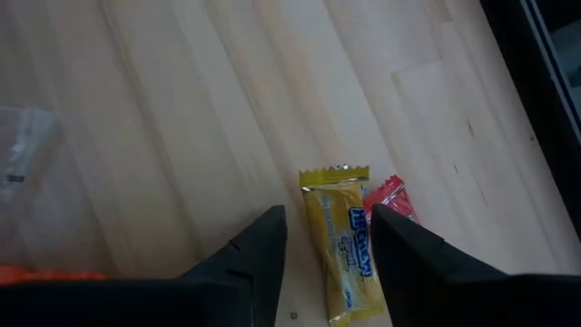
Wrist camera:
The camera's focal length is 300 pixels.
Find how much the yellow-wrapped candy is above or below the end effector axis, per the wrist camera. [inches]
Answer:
Approximately 0.4 inches up.
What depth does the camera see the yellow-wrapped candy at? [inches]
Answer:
Roughly 4.2 inches.
